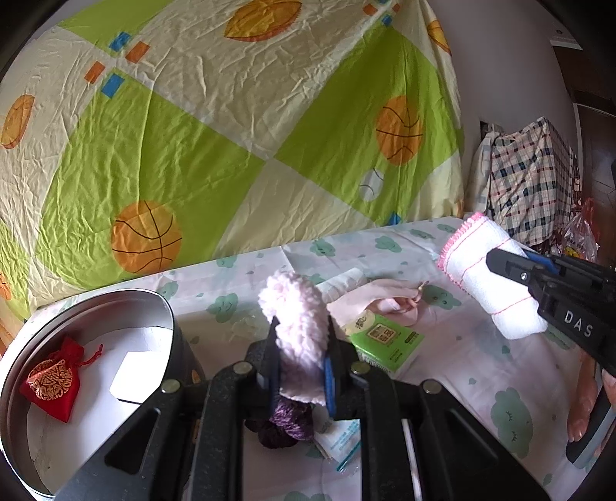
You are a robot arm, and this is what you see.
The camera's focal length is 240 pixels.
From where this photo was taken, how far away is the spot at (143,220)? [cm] ~33.7 cm
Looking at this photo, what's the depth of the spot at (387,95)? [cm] ~38.4 cm
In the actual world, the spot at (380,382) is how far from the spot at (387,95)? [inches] ~20.9 in
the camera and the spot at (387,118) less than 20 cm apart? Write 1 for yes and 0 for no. 0
